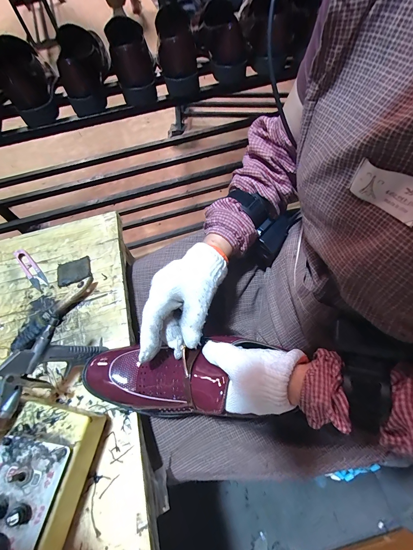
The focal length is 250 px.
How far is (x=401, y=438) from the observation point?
0.199 meters

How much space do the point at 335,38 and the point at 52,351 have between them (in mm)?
407

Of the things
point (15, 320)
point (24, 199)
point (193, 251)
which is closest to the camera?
point (193, 251)

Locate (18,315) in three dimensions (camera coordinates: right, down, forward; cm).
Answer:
(-30.5, 6.5, 40.5)

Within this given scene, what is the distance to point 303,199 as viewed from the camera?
25.2 cm

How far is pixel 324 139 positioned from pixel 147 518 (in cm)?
42.7

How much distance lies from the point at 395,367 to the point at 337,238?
0.421 feet

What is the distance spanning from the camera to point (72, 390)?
0.344 metres

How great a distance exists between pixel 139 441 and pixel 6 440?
0.139 m

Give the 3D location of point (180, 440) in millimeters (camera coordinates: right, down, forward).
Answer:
(-36, 228, 342)

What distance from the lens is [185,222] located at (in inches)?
44.69

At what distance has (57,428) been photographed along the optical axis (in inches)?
10.74

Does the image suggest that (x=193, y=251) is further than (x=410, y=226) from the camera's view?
Yes

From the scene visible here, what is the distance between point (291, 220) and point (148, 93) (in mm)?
430

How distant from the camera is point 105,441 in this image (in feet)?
1.019

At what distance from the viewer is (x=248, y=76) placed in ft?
1.911

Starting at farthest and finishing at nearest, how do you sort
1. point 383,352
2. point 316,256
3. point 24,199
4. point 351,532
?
point 24,199, point 351,532, point 316,256, point 383,352

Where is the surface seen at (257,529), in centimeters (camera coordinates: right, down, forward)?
(13.1, 65.2, 63.8)

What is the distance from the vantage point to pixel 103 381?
0.309 m

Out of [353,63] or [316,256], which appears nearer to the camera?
[353,63]

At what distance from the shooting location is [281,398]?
0.239 m

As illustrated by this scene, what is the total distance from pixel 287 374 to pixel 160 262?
0.304 meters
